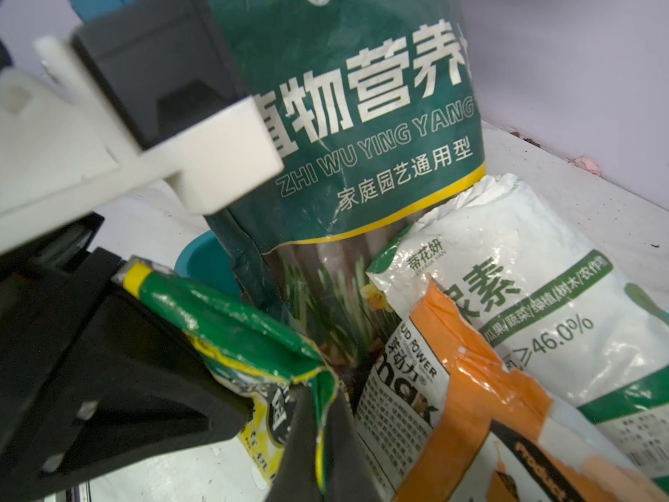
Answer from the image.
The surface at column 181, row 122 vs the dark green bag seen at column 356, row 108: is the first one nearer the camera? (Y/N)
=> Y.
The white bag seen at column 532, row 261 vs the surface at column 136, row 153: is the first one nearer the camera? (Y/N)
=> N.
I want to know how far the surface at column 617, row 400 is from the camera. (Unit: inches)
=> That's 5.4 inches.
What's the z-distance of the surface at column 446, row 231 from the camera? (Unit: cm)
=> Looks like 16.7 centimeters.
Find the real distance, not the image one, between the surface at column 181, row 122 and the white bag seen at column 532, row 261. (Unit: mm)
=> They're about 169 millimeters apart.
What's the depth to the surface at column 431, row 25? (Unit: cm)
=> Somewhere near 15.3 centimeters.
